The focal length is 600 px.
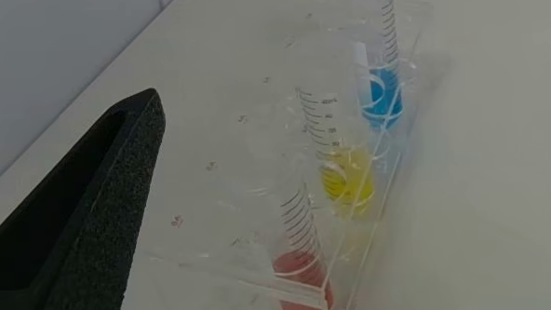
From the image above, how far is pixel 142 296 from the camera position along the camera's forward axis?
13.75 inches

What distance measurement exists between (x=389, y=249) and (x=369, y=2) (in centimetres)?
14.3

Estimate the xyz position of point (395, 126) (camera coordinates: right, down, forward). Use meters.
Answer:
(0.084, -0.020, 0.412)

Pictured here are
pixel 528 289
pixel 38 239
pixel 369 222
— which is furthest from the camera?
pixel 369 222

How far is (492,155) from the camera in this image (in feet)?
1.271

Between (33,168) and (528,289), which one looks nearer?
(528,289)

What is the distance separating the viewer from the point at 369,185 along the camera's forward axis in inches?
13.02

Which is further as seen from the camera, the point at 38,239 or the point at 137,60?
the point at 137,60

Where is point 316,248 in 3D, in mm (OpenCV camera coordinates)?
(19, 40, 263)

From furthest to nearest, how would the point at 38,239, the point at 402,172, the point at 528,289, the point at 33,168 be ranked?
the point at 33,168 → the point at 402,172 → the point at 528,289 → the point at 38,239

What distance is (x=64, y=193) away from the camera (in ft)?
0.313

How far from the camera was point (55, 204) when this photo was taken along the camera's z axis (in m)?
0.093

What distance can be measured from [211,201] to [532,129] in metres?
0.223

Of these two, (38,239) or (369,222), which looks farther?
(369,222)

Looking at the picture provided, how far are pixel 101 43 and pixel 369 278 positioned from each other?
30.3 centimetres

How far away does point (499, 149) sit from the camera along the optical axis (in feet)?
1.282

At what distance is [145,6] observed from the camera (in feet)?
1.801

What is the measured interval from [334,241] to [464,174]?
0.348 feet

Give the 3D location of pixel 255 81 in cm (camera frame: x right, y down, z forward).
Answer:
(-1.4, -5.8, 47.6)

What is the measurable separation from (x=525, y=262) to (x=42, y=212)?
297 millimetres

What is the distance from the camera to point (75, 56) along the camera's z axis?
481mm

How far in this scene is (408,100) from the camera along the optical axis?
43.6cm

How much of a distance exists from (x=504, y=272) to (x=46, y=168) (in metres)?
0.309
